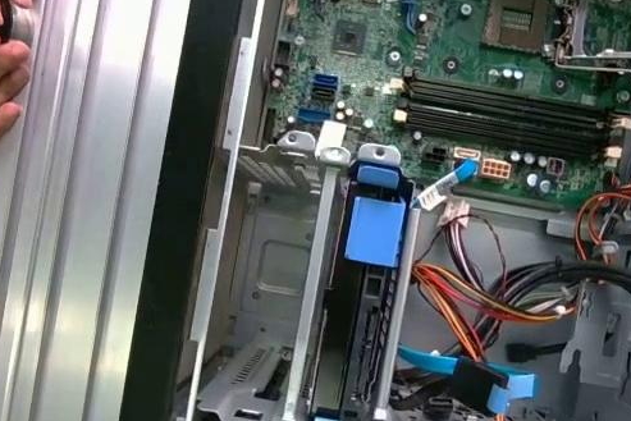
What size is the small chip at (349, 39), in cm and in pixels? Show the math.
Real span ≈ 2.2 cm
Edge pixels: (347, 54), (352, 22)
Apparent span = sqrt((352 - 347)^2 + (54 - 22)^2) = 32 px
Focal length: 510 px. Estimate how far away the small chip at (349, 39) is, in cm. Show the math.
Depth = focal length * real span / apparent span = 510 * 2.2 / 32 = 35.1 cm
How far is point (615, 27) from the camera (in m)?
0.34
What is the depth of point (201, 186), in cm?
19.2
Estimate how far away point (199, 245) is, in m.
0.19
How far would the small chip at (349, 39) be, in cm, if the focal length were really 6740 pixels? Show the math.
Depth = focal length * real span / apparent span = 6740 * 2.2 / 32 = 463.4 cm
